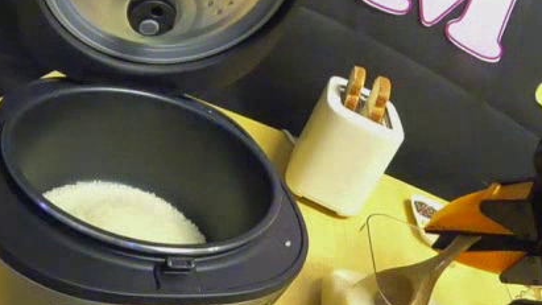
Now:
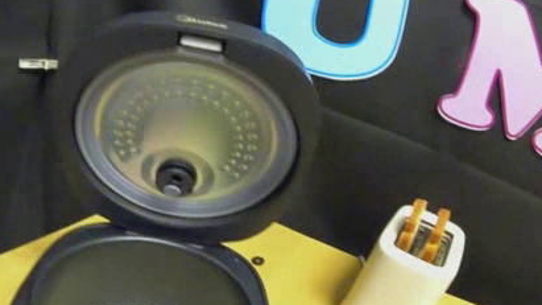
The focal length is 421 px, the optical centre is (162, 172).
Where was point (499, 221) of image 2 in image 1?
[410, 98]
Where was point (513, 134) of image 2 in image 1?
[428, 21]
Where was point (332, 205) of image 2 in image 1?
[248, 83]
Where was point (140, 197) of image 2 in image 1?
[105, 41]
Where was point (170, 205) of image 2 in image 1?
[140, 49]
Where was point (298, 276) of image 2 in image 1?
hidden
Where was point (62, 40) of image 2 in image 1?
out of view
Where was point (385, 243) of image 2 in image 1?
[333, 104]
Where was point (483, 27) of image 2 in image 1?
out of view
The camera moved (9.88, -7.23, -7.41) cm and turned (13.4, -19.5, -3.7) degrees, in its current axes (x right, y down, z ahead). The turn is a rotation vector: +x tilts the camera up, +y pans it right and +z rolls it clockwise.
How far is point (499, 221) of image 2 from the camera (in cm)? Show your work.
Match in image 1: (410, 98)
Lens distortion: too large to triangulate
Estimated depth ≈ 61.6 cm
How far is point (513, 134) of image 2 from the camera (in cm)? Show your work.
Match in image 1: (428, 21)
Lens distortion: too large to triangulate
Estimated depth ≈ 57.3 cm
